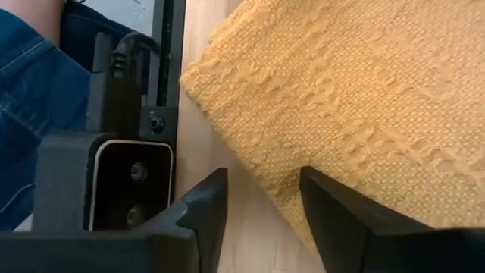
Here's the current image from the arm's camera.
Operator: The towel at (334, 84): left or right of the hand?
1: left
2: right
Robot: 2: right
Operator: What is the depth gap between the gripper fingertips and the towel, along the approach direction only, in cm?
Robot: 0.9 centimeters.
Operator: Looking at this wrist-camera photo, should the end effector go up or down to be pointed right at the towel?
1: down
2: up
Robot: 2: up
